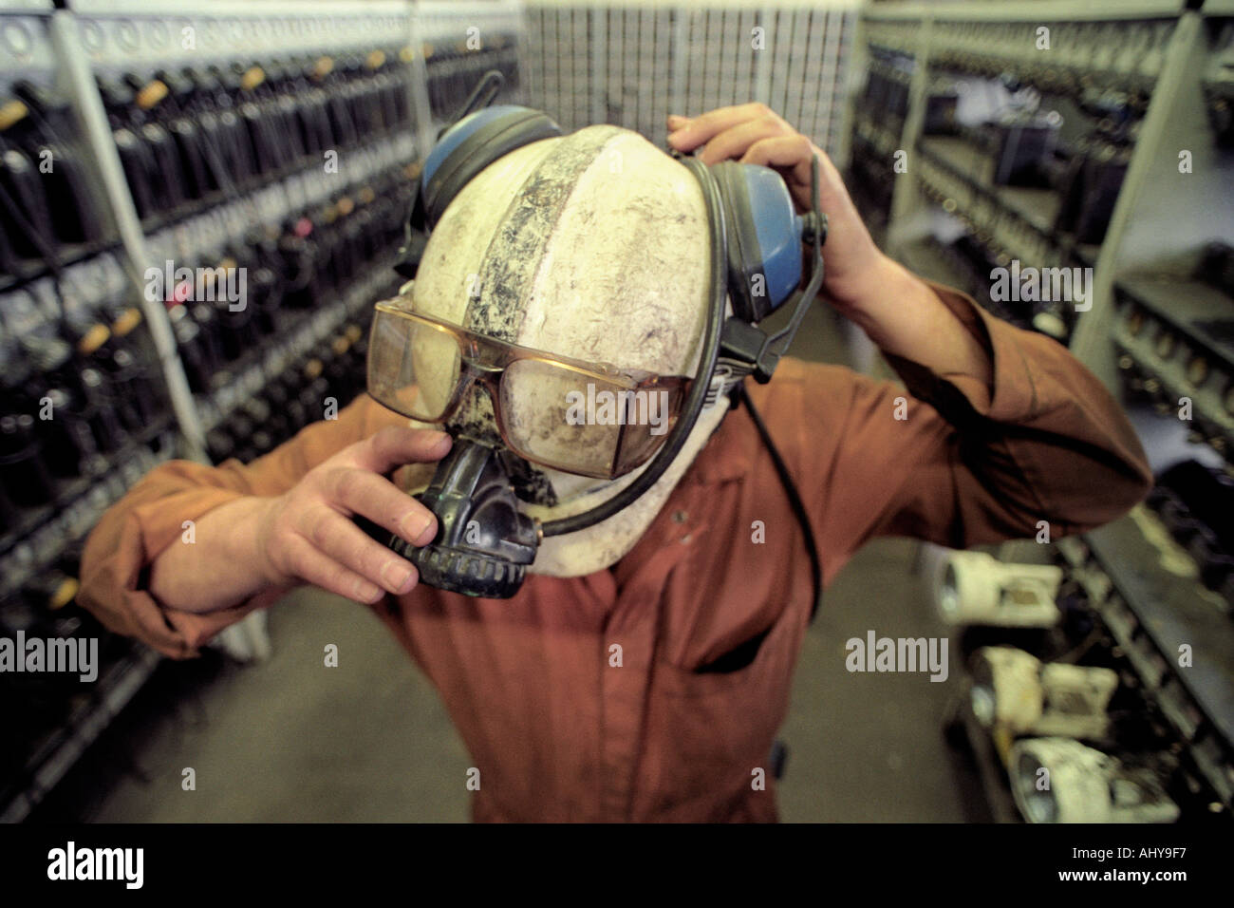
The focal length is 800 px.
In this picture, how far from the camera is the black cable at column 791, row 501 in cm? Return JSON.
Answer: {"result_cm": 53.0}
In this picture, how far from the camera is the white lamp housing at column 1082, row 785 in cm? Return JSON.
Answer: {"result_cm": 72.0}
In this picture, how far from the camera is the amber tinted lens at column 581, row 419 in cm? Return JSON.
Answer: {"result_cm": 40.6}
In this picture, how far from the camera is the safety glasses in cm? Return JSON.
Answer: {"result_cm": 40.2}
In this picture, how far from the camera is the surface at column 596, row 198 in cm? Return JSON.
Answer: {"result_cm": 40.3}
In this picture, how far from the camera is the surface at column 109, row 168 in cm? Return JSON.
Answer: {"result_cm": 98.6}
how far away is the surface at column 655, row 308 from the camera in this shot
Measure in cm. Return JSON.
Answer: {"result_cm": 40.4}
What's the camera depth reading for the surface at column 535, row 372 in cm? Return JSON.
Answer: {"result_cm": 39.8}
